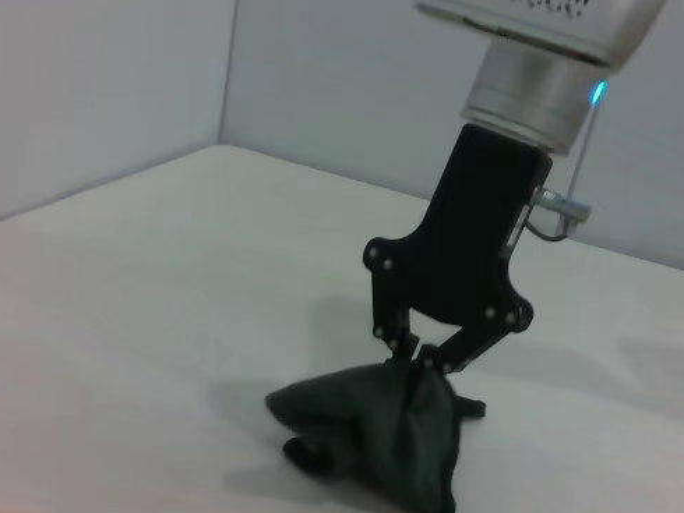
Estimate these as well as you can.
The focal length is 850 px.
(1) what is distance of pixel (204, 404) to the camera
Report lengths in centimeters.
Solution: Roughly 47.2 cm.
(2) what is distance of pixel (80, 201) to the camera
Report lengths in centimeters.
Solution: Roughly 71.9 cm.
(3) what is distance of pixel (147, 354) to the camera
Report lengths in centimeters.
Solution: Roughly 51.1 cm.
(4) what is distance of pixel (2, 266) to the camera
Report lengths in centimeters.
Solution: Roughly 57.9 cm.
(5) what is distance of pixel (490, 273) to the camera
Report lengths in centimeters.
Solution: Roughly 40.1 cm.
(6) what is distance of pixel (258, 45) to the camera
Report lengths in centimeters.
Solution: Roughly 92.7 cm.
